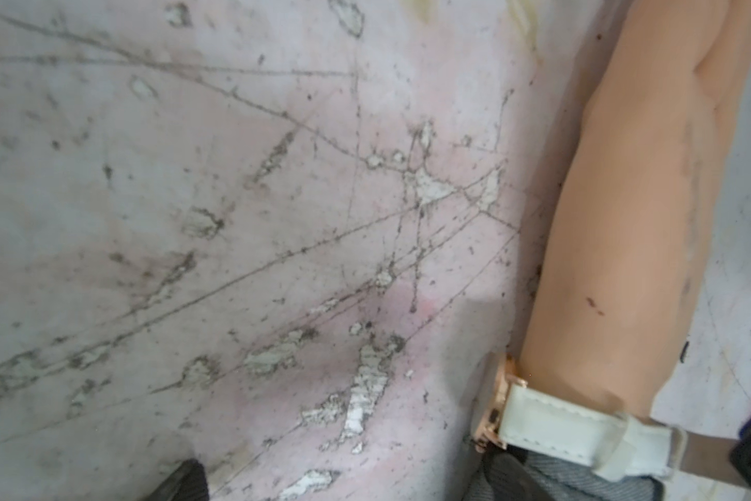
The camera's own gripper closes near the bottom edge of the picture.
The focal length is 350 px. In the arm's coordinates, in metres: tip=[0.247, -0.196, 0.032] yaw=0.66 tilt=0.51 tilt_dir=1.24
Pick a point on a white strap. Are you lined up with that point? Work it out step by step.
White strap: pixel (612, 443)
Spot straight below the gripper: (324, 438)
Error right in the image ≈ 0.082 m
Error up in the image ≈ 0.000 m
Image right, in the arm's axes = (cos(yaw), sin(yaw)) = (cos(0.66), sin(0.66)) = (0.790, 0.613)
Image up, in the arm's axes = (-sin(yaw), cos(yaw)) = (-0.613, 0.790)
Move = error right × image right + error up × image up = 0.082 × (0.790, 0.613) + 0.000 × (-0.613, 0.790) = (0.065, 0.050) m
Target = tip + move = (0.247, -0.196) + (0.065, 0.050) = (0.312, -0.146) m
Length of the move = √(0.065² + 0.050²) = 0.082 m
Lined up (within 0.02 m)? 0.082 ≥ 0.02, so no
